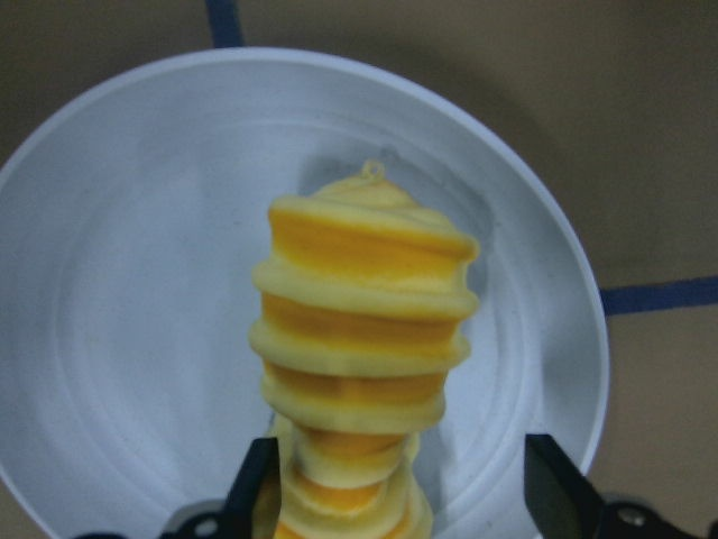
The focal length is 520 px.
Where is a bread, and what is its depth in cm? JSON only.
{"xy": [359, 326], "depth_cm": 12.8}
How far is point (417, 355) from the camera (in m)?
0.133
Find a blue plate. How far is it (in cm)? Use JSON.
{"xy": [135, 280], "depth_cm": 17.9}
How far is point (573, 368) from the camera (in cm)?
15.9
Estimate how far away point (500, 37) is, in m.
0.153
